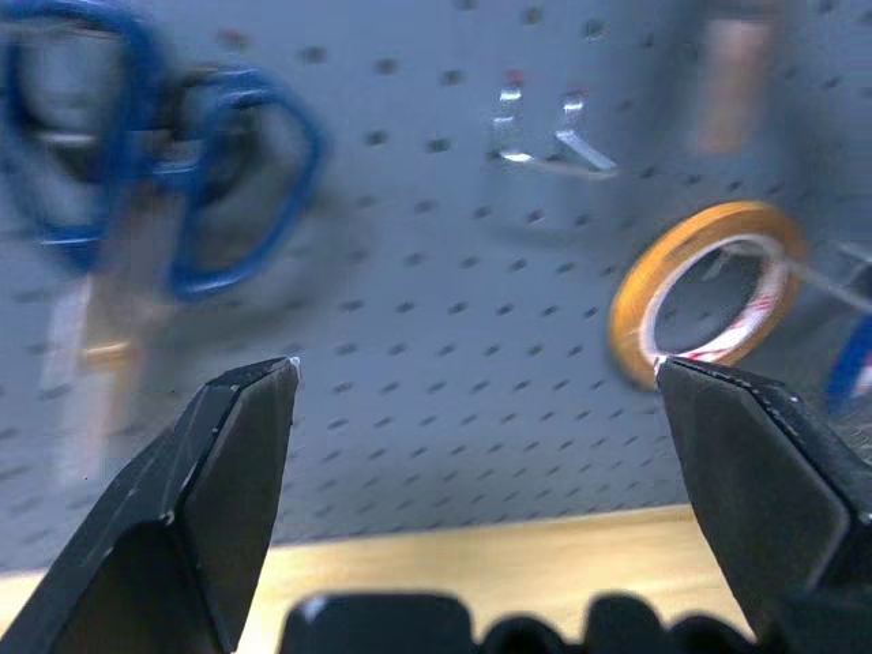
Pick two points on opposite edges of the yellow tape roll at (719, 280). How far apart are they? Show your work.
Physical span ≈ 11.0 cm
Edge pixels: (621, 367), (789, 220)
Span in pixels = √((789 − 621)² + (367 − 220)²) = 223 px
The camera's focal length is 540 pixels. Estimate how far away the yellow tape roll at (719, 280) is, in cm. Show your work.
Depth = focal length × physical span / span in pixels = 540 × 11.0 / 223 = 26.6 cm
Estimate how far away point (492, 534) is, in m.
0.358
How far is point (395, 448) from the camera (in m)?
0.294
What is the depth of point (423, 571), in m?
0.327
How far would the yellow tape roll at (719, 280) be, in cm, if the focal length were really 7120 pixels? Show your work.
Depth = focal length × physical span / span in pixels = 7120 × 11.0 / 223 = 351.2 cm
